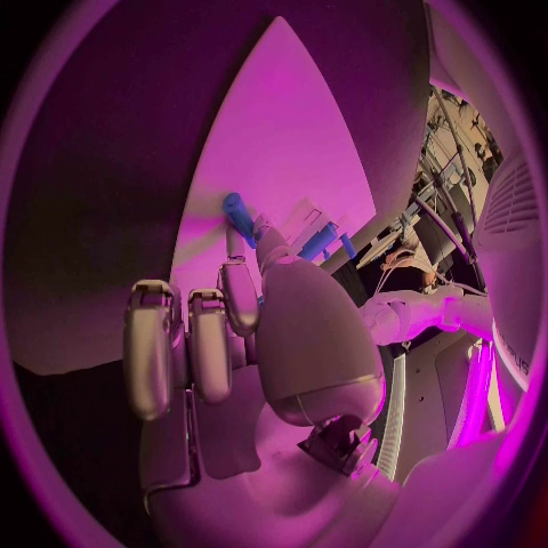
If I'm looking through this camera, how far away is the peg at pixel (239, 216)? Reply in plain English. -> About 10.8 cm from the camera.
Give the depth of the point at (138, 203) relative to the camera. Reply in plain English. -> 7.2 cm, roughly.
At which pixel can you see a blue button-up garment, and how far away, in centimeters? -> No blue button-up garment in view, so I can't say.
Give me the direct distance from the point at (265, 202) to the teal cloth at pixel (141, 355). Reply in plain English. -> I can't answer that: there isn't a teal cloth in the photo.
